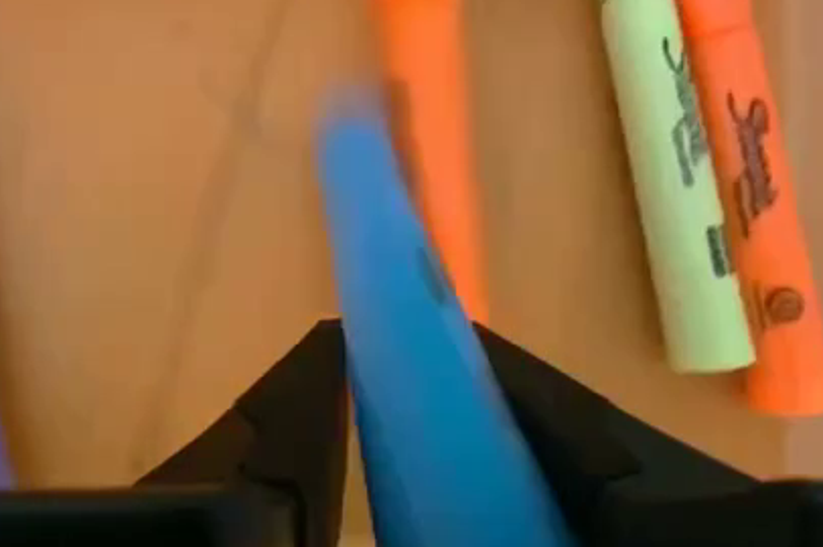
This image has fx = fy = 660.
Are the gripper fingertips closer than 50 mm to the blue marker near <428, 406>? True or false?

true

